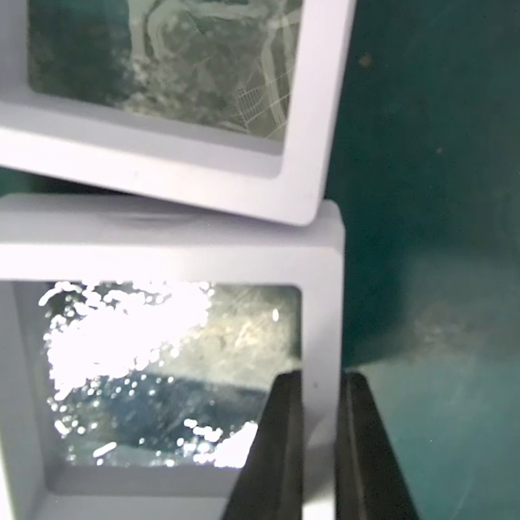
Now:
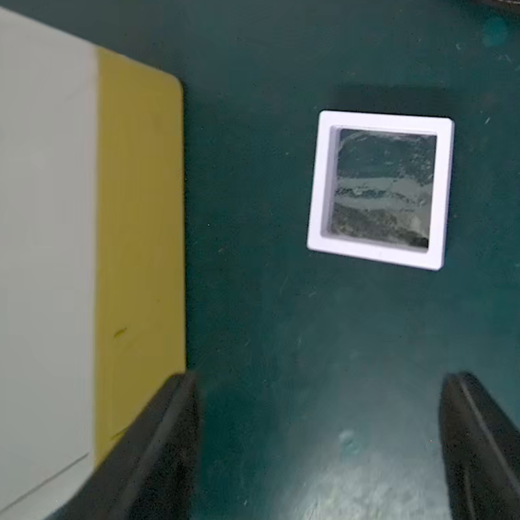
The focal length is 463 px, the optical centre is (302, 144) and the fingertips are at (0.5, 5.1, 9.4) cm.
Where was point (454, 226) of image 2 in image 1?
[357, 93]
